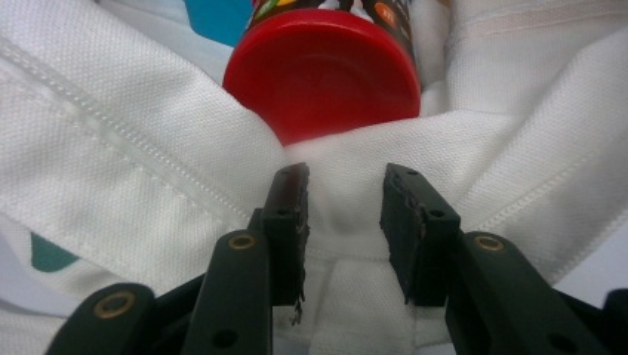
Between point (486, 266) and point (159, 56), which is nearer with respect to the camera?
point (486, 266)

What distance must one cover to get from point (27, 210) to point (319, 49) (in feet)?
0.290

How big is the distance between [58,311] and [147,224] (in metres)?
0.041

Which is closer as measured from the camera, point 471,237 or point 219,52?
point 471,237

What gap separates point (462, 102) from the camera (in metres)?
0.110

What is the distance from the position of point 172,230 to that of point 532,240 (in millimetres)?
100

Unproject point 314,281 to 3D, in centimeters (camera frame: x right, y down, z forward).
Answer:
(0.0, 3.4, 10.6)

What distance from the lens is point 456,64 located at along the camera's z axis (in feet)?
0.387

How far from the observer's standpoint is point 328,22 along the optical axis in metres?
0.087

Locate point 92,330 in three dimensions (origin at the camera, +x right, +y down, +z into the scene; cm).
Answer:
(-3.3, 2.3, 4.8)

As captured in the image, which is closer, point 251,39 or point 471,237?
point 471,237

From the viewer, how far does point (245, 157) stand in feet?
0.341

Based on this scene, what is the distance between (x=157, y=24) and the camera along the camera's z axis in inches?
7.31

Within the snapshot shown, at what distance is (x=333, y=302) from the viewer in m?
0.101

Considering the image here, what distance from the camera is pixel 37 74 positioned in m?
0.078

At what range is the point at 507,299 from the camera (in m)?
0.053

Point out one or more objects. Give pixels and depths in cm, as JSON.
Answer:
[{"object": "white cloth bag", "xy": [135, 148], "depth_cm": 9.2}, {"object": "red-capped jar", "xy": [322, 70], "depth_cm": 9.9}]

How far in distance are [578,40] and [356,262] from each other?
9.9cm
